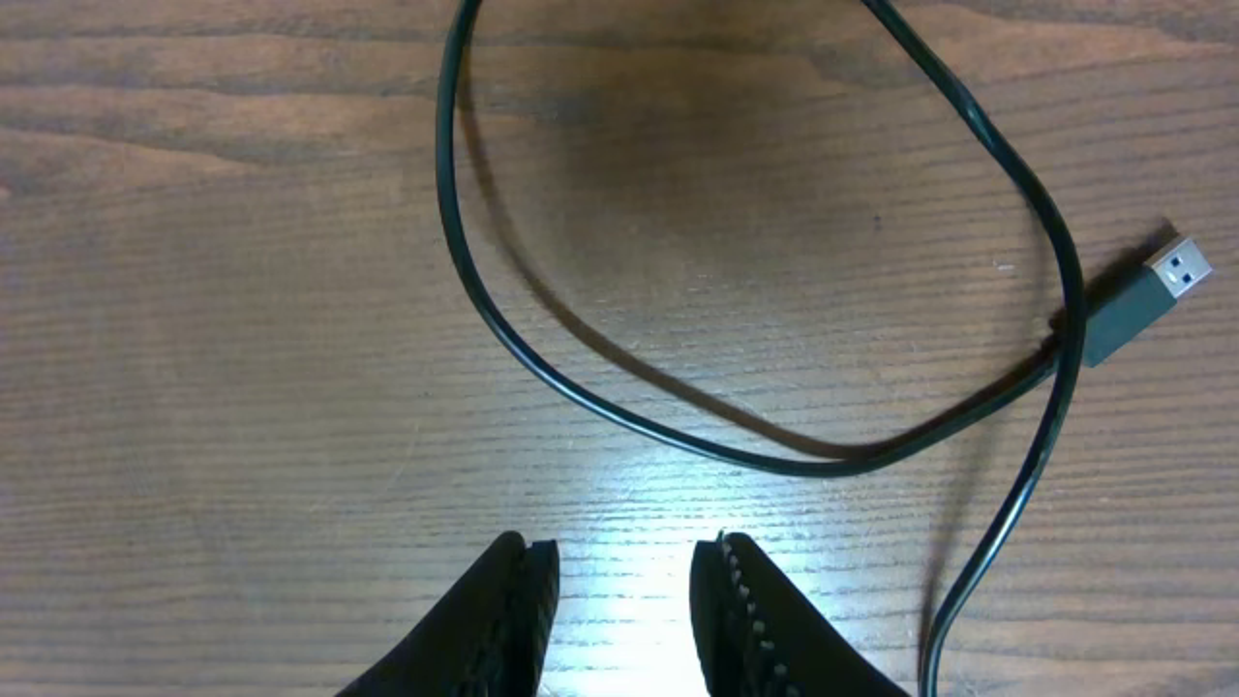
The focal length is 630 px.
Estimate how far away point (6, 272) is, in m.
0.19
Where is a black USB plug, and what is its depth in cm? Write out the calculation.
Position in the image: (1143, 299)
Edges: (1085, 344), (1199, 251)
Size in pixels = √((1199 - 1085)² + (344 - 251)²) = 147 px
Actual size ≈ 3.9 cm
Depth = focal length × actual size / size in pixels = 630 × 3.9 / 147 = 16.7 cm
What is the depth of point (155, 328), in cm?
19.2
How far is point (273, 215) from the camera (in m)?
0.19
